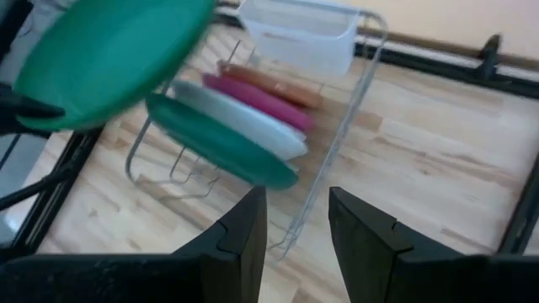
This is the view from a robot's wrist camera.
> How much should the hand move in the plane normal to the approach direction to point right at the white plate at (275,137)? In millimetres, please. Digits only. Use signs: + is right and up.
-7, -43
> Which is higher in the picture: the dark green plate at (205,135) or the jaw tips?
The dark green plate at (205,135)
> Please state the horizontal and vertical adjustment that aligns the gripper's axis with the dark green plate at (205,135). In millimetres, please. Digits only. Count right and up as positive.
-87, -34
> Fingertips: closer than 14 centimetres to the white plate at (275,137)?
Nope
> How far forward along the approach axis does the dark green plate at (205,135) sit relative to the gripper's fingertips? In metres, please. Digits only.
0.200
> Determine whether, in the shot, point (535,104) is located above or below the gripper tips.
Above
